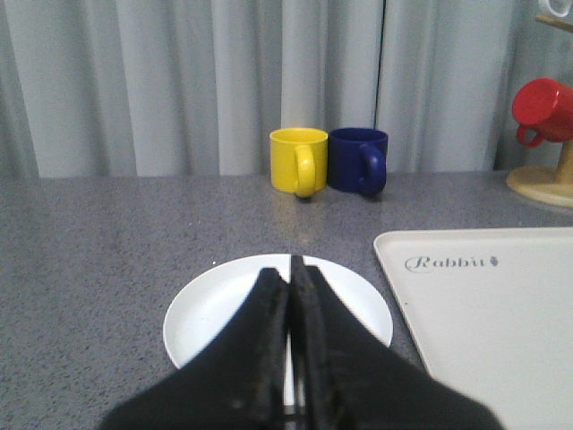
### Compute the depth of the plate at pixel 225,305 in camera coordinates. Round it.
41 cm

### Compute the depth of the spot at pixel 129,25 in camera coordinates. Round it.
65 cm

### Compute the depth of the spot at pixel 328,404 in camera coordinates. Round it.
7 cm

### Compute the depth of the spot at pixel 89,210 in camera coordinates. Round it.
61 cm

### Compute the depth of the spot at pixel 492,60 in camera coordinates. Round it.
67 cm

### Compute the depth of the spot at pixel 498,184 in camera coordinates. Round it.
69 cm

